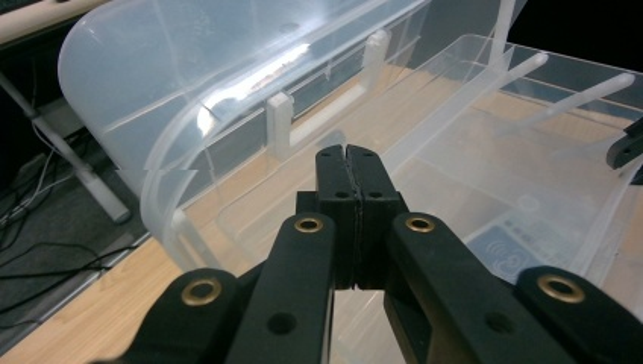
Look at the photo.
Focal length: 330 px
Operator: distance pixel 266,335 and pixel 340,193
[millimetres] Reply in plain English.
Robot: The vector from pixel 266,335 to pixel 340,193 has a length of 48 mm.
Operator: What's the as-the-crow-flies distance from pixel 396,247 to pixel 111,197 (millimetres)? Reply in plain English.
Robot: The estimated distance from pixel 111,197 to pixel 396,247 is 1606 mm.
Operator: Compute the depth of pixel 398,228 in camera coordinates. [millimetres] Reply in plain English.
Robot: From the lens, pixel 398,228 is about 77 mm away.
Operator: Hey, which is nearer the camera, pixel 35,193 or pixel 340,193? Reply in plain English.
Robot: Between pixel 35,193 and pixel 340,193, the one that comes first in depth is pixel 340,193.
